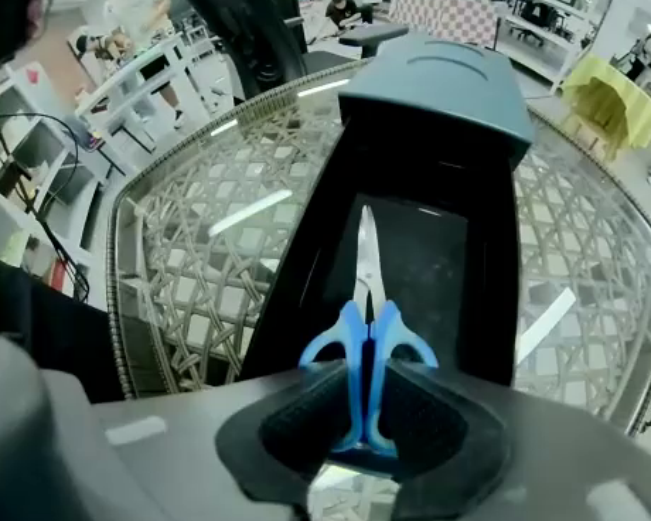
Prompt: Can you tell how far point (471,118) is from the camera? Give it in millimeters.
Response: 114 mm

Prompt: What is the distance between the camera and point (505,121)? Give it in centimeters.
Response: 10.8 cm

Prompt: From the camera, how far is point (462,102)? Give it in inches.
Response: 4.8 in

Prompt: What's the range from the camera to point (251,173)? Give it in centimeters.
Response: 23.6 cm

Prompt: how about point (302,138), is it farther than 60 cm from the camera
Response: no

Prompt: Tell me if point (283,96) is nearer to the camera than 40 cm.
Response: yes

